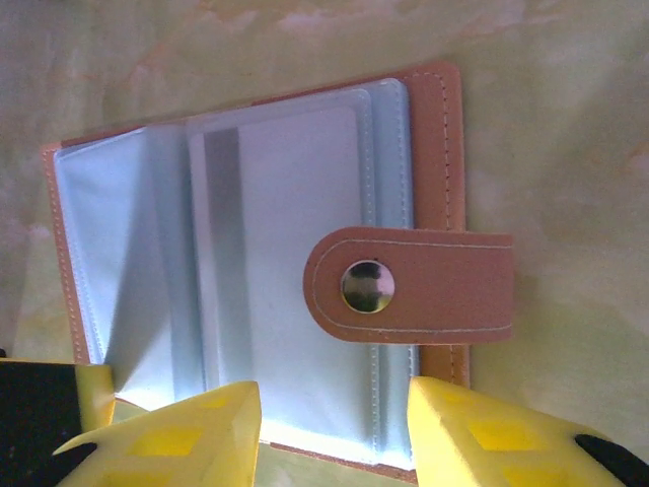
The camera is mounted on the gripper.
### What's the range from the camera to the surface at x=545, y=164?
86 millimetres

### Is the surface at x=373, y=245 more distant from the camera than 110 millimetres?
no

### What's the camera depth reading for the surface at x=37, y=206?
178 millimetres

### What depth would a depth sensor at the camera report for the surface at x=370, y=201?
96 millimetres

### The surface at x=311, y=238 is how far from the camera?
103 millimetres

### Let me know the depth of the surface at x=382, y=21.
100 millimetres

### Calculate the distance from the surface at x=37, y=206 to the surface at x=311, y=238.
149 millimetres

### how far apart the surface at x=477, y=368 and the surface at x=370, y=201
48 millimetres

